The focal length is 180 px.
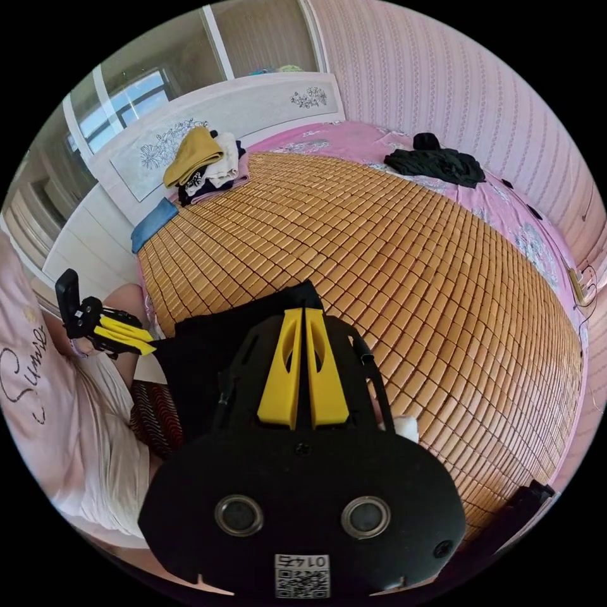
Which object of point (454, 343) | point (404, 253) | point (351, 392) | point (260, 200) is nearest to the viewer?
point (351, 392)

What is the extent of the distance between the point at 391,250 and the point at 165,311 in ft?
1.78

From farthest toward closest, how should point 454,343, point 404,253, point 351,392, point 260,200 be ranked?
point 260,200 > point 404,253 > point 454,343 > point 351,392

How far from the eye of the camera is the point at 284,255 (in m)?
0.37

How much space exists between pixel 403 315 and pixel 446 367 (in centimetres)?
11.7

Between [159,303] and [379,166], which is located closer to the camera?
[159,303]

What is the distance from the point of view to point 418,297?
288mm

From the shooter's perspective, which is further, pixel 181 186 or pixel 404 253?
pixel 181 186

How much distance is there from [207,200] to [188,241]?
0.26m

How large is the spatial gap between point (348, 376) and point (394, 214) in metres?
0.47

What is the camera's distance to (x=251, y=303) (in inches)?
12.49

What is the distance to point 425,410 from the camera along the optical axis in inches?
8.04

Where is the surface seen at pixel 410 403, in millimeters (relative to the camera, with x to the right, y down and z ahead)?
(162, 141, 215)

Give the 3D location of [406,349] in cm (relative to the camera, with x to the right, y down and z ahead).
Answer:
(16.8, 6.5, 25.2)

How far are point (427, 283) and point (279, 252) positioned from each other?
31.6cm

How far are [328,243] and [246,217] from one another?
271mm

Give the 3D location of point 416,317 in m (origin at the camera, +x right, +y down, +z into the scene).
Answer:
(0.200, 0.015, 0.272)

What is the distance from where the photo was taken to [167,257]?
0.46 meters

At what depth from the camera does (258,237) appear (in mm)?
409

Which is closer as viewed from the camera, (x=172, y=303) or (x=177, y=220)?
(x=172, y=303)

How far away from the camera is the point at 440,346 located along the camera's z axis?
0.24m

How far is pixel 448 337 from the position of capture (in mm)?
245

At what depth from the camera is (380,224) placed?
0.38 metres
